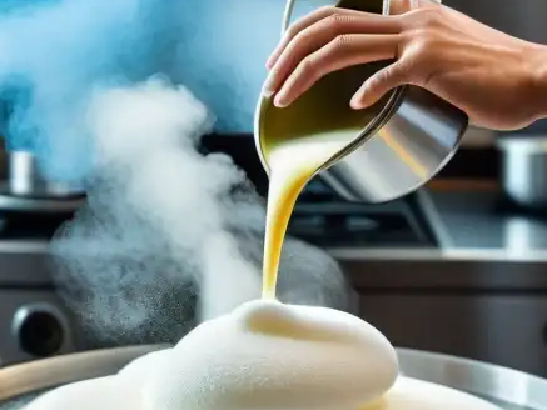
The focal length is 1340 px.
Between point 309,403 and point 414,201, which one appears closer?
point 309,403

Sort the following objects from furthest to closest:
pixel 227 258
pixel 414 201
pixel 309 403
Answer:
pixel 414 201 > pixel 227 258 > pixel 309 403

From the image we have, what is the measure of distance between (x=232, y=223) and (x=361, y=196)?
1.05 m

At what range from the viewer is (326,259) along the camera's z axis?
2.65 metres

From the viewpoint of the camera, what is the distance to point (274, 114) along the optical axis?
1430 millimetres

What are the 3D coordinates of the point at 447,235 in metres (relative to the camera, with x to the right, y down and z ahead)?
(0.36, 0.06, 2.78)

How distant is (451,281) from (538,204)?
44 cm

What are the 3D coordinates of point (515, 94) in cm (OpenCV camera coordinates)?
(23, -11, 130)

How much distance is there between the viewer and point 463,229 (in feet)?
9.35

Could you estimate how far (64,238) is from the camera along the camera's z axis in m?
2.74

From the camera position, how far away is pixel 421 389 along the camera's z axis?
138 centimetres

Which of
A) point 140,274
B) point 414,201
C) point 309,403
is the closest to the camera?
point 309,403

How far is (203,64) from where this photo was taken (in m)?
3.40

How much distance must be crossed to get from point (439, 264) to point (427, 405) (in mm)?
1323

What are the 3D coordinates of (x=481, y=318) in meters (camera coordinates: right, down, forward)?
(0.41, 0.22, 2.65)

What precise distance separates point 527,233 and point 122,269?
0.85 meters

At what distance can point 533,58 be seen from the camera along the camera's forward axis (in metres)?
1.32

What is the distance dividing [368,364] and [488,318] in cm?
141

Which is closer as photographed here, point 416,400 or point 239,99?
point 416,400

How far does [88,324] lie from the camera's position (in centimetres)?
269

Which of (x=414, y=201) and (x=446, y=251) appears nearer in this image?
(x=446, y=251)

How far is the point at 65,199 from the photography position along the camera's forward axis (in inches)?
115

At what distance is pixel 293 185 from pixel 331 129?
7cm
